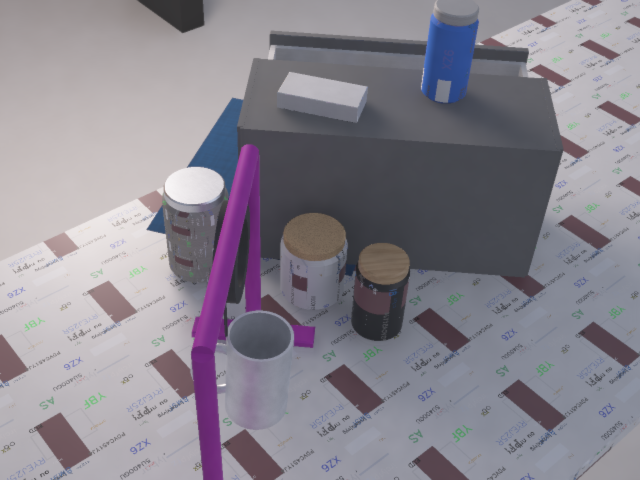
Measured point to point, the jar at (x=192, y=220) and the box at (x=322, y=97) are 23cm apart.
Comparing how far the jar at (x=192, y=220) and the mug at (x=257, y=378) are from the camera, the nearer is the mug.
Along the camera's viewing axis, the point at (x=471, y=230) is 118cm out.
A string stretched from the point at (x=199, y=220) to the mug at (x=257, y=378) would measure 32cm.
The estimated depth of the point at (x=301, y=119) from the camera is 111cm.
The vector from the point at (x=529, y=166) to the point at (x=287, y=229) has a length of 32cm.
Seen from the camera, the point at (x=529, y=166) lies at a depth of 110cm.
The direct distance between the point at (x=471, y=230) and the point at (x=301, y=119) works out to 28cm.
